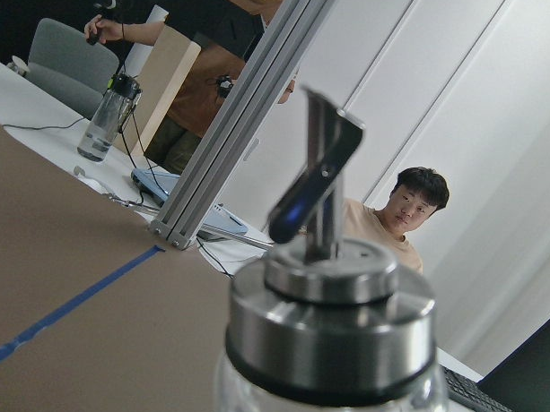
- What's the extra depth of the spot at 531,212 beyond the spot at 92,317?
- ~79.6 in
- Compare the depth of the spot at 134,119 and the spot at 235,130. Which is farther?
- the spot at 134,119
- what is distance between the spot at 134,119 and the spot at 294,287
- ~43.5 in
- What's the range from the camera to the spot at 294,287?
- ~7.7 in
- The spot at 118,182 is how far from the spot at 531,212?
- ~92.9 in
